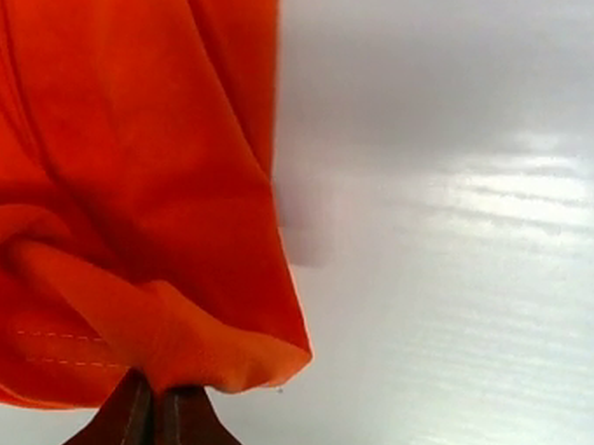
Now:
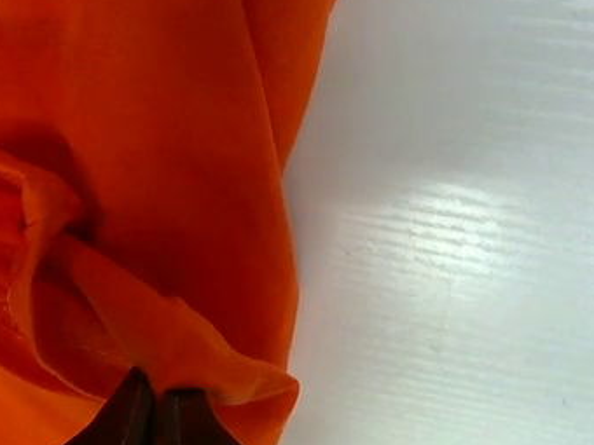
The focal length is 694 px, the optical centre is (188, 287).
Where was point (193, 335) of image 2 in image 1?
moved
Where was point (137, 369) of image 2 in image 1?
on the gripper
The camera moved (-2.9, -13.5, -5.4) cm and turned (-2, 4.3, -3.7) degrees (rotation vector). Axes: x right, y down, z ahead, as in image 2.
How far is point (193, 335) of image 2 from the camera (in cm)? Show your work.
Same point in image 1: it moved, so can't triangulate
Depth by eye ≈ 13.7 cm
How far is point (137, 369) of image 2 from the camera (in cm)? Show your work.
Same point in image 1: it moves with the camera, so can't triangulate
Depth by eye ≈ 13.9 cm
